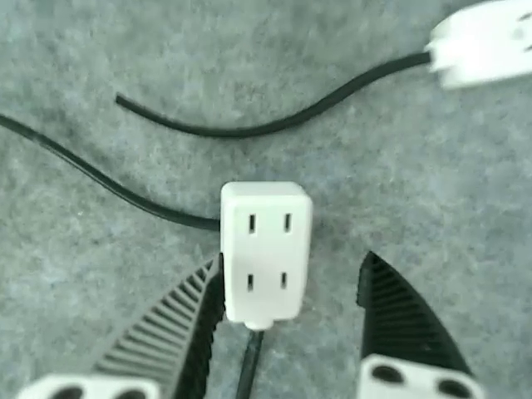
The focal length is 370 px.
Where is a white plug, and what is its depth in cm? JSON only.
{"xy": [267, 215], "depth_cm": 12.4}
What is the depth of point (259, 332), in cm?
15.3
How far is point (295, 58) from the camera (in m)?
0.154
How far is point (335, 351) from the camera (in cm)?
16.1
